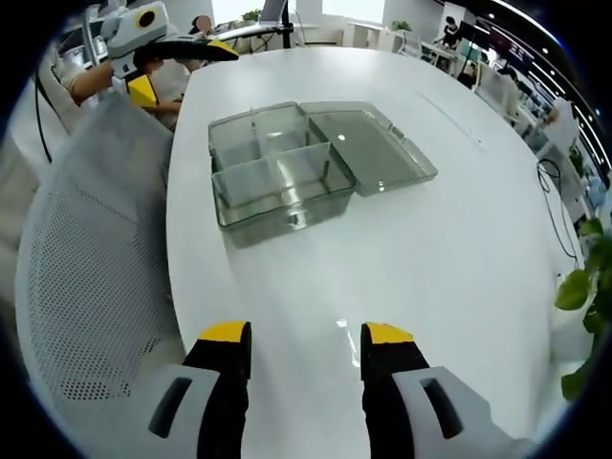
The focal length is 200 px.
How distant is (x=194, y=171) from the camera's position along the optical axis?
231mm

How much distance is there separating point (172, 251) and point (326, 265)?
0.161 m

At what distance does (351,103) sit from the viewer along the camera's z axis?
0.252 m

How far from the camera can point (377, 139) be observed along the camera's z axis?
0.726 ft

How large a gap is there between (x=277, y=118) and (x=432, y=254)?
0.248 metres

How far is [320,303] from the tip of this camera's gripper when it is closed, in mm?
38

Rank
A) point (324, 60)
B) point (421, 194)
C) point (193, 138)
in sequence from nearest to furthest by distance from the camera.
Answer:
point (421, 194), point (193, 138), point (324, 60)

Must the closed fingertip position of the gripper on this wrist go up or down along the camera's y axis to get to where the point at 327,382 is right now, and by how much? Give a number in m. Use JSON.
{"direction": "down", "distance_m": 0.060}

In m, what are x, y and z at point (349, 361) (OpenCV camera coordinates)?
(0.035, 0.105, 0.140)

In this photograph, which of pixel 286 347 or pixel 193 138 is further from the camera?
pixel 193 138

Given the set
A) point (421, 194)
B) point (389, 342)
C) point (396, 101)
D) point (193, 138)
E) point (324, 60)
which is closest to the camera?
point (389, 342)

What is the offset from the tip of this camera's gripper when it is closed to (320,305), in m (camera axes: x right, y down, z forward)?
(0.008, -0.002, 0.036)

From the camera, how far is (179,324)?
0.486 ft

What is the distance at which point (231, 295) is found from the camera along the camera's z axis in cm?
16.4

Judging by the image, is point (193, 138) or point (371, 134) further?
point (193, 138)

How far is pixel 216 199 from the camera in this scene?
0.152m

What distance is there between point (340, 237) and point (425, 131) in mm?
275

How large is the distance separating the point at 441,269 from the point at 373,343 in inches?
5.84

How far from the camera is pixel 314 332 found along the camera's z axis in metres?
0.152

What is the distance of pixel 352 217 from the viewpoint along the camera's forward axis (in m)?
0.201

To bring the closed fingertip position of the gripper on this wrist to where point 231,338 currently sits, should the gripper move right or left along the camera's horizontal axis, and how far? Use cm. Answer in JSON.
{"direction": "left", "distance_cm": 4.0}

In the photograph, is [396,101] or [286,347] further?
[396,101]

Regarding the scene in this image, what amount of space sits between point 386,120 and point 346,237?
7.27 inches

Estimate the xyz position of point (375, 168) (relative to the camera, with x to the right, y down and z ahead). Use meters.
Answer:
(0.071, -0.067, 0.194)

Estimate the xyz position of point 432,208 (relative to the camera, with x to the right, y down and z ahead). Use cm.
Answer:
(15.1, -3.0, 20.8)

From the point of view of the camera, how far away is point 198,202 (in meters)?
0.208

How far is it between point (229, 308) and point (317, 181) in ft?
0.515
